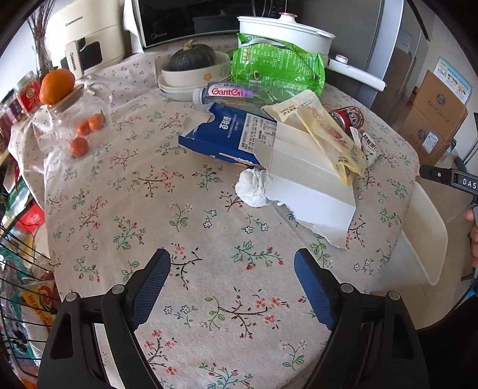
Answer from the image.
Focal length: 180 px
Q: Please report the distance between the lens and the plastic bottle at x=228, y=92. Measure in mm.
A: 266 mm
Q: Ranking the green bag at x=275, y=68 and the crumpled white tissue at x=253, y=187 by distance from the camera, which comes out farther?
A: the green bag
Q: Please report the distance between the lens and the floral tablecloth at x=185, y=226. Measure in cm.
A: 20.4 cm
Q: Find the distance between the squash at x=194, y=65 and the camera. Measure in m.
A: 0.282 m
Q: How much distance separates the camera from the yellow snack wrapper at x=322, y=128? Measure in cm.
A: 21.6 cm
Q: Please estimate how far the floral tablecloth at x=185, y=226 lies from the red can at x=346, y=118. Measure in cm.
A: 31.2 cm
